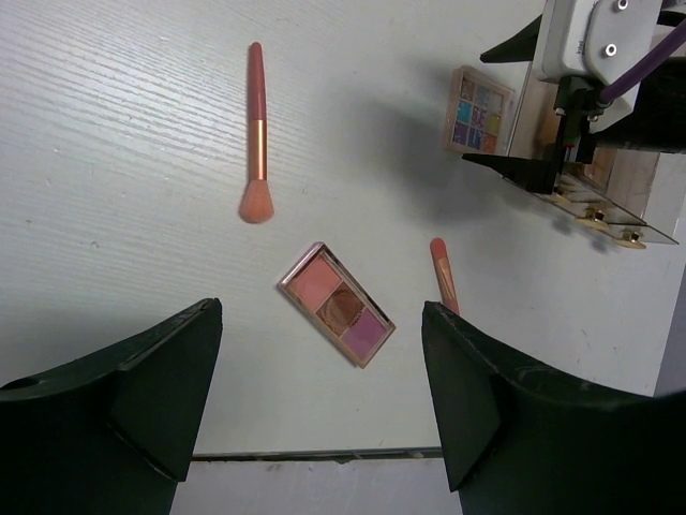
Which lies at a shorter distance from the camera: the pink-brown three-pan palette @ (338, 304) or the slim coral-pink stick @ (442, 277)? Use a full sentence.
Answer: The nearer to the camera, of the pink-brown three-pan palette @ (338, 304) and the slim coral-pink stick @ (442, 277), is the pink-brown three-pan palette.
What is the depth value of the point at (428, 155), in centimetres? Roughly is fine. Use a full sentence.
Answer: The range from the camera to the point at (428, 155) is 36 centimetres.
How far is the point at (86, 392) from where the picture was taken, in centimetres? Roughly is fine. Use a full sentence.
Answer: Measured from the camera, the point at (86, 392) is 7 centimetres away.
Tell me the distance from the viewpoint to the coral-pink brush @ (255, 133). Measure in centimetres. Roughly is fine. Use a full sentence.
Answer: In this image, the depth of the coral-pink brush @ (255, 133) is roughly 28 centimetres.
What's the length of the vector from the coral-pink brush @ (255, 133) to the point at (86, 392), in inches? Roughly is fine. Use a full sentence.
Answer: From the coral-pink brush @ (255, 133) to the point at (86, 392) it is 9 inches.
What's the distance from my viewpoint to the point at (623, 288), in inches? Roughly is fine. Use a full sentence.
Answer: Seen from the camera, the point at (623, 288) lies at a depth of 22 inches.
